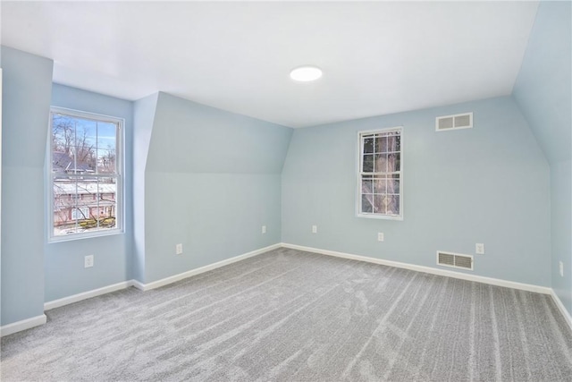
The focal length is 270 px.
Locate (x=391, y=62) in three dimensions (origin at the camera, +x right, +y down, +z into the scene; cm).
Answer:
(88, -108, 229)

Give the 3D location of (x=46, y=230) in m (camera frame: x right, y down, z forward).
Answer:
(-2.39, 0.39, 2.73)

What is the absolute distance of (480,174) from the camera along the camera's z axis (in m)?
3.42

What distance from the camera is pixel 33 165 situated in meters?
2.34

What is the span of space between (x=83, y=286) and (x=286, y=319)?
7.35 feet

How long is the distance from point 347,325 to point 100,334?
6.86 feet

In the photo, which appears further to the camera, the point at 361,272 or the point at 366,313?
the point at 361,272

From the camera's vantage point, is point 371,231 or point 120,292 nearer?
point 120,292

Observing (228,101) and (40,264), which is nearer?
(40,264)

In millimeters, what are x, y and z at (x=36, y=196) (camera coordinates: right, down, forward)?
(-2168, 47, 2377)

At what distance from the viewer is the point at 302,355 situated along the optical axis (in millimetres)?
2010

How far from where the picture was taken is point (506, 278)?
3275mm

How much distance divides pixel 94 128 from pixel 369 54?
300 centimetres

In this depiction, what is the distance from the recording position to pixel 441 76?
2.61 m

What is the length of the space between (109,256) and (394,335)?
313 centimetres

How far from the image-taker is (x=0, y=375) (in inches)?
70.1

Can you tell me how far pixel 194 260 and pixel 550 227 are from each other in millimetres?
4297

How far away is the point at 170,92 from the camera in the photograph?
9.94ft

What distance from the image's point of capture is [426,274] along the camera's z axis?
3725 millimetres

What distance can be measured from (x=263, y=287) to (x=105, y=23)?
285cm

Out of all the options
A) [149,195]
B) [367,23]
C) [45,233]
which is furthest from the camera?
[149,195]

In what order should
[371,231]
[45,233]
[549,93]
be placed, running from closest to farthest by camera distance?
[549,93]
[45,233]
[371,231]

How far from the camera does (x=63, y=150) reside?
2.86m
